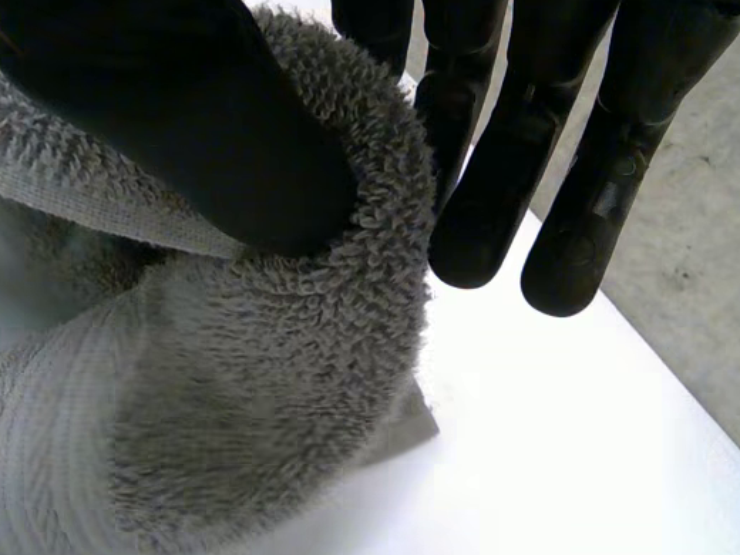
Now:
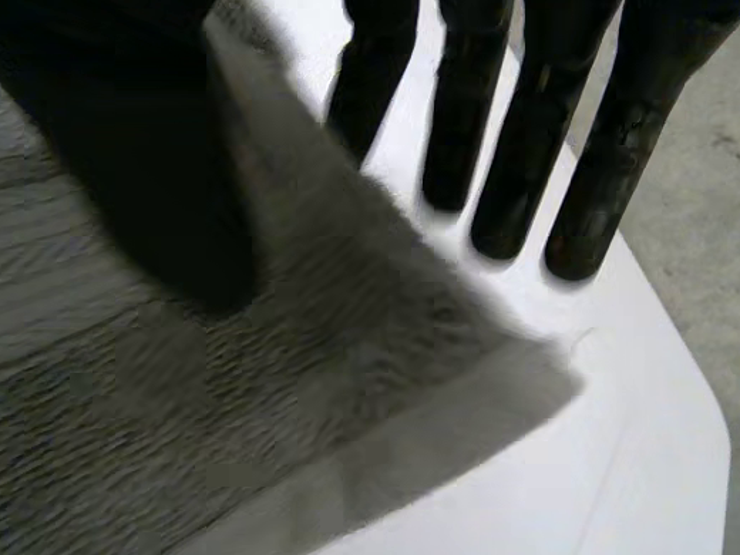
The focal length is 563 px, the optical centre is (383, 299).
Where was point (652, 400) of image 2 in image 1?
out of view
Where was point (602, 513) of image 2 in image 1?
out of view
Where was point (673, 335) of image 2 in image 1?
out of view
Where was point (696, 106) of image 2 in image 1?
out of view
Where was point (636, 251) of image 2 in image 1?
out of view
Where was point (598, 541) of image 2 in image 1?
out of view
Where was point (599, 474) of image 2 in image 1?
out of view
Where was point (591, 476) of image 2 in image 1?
out of view
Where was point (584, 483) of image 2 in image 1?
out of view
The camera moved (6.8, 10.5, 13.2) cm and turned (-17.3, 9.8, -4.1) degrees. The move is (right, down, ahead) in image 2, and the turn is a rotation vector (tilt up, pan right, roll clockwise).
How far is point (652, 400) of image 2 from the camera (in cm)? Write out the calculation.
In image 1: out of view, so can't triangulate
Depth ≈ 40.4 cm
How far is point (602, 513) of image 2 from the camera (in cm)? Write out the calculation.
In image 1: out of view, so can't triangulate
Depth ≈ 28.6 cm
